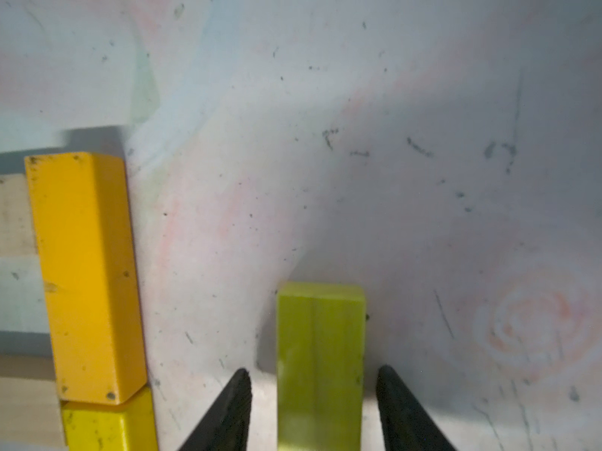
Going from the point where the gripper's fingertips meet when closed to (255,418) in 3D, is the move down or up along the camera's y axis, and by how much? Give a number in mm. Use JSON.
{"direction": "down", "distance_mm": 23}

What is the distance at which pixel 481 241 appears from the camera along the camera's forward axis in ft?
0.285

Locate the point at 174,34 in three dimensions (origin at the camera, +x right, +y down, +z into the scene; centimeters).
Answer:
(-4.8, -6.8, 10.1)

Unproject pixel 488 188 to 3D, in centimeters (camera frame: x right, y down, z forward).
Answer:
(6.4, -1.2, 8.5)

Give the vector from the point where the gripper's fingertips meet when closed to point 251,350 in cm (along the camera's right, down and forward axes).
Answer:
(-2.4, -0.5, 1.1)

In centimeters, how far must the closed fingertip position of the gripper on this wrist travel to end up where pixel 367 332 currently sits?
2.7

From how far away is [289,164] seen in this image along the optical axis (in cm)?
9.7

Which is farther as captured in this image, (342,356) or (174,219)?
(174,219)

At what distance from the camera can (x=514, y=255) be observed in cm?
8.5

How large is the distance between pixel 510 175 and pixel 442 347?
6.1 centimetres

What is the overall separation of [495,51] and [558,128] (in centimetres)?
3.1

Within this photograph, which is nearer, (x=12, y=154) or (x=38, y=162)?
(x=38, y=162)

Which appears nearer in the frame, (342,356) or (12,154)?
(342,356)

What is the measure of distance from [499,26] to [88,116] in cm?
15.6

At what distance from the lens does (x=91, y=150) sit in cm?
11.0

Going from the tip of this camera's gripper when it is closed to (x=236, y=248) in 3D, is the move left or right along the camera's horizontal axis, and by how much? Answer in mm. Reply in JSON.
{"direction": "left", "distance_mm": 29}

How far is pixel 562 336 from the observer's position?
0.275ft

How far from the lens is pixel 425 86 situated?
8.7 centimetres

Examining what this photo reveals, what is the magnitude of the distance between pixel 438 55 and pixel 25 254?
16.9cm

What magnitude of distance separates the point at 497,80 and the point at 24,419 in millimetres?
222

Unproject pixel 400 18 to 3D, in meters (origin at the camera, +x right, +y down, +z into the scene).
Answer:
(0.034, -0.065, 0.087)

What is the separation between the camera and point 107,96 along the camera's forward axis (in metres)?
0.107

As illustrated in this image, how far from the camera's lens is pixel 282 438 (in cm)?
8.8

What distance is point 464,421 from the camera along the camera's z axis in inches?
3.60
